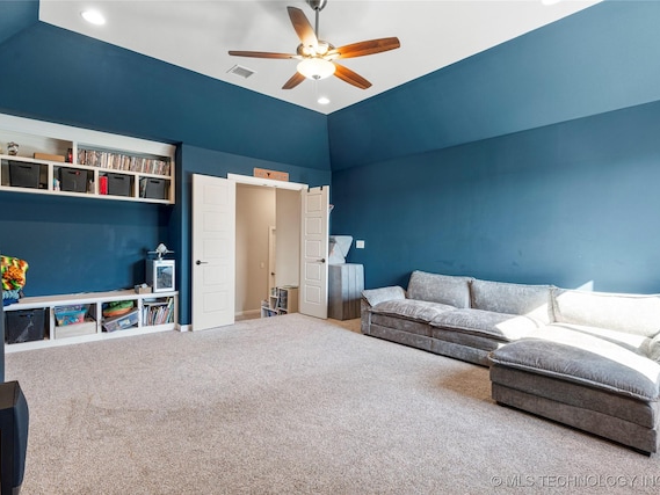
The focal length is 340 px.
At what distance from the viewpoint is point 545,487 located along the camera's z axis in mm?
1811

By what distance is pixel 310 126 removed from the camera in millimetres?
5607

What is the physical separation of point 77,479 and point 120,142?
4013 mm

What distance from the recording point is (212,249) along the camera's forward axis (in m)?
4.97

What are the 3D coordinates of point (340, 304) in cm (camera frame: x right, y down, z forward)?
(17, 93, 560)

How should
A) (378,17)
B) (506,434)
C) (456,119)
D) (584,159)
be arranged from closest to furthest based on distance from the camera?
(506,434) < (378,17) < (584,159) < (456,119)

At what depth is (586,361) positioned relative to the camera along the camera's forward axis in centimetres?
234

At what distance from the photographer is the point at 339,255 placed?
609 centimetres

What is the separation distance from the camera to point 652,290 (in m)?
3.31

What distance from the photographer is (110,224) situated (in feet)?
15.5

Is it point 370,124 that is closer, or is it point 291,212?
point 370,124

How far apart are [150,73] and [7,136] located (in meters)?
1.85

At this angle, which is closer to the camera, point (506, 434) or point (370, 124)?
point (506, 434)

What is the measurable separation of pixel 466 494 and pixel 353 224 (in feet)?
16.0

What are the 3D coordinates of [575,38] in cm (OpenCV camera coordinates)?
(224, -190, 310)

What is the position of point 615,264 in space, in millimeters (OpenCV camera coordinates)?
(2946, 180, 3512)

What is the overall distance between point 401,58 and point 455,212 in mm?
2188

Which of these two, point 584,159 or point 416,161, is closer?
point 584,159

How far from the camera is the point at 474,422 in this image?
245 cm

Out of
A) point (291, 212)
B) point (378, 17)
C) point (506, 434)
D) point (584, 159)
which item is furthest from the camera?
point (291, 212)

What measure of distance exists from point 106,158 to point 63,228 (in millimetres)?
1056

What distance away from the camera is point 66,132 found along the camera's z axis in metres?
4.15

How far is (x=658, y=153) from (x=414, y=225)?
2813mm
